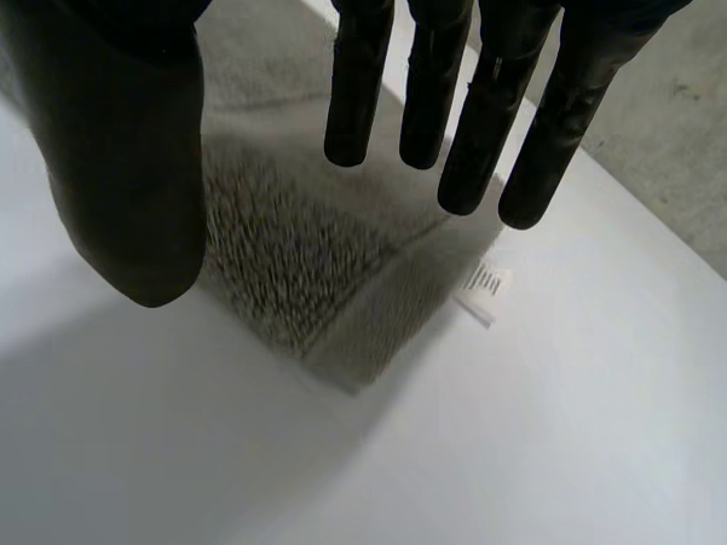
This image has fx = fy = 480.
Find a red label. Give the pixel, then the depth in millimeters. No red label visible
Which has the larger depth value, the small white label or point column 593, row 236? Point column 593, row 236
Is point column 722, row 475 more remote from the camera than point column 693, row 325? No
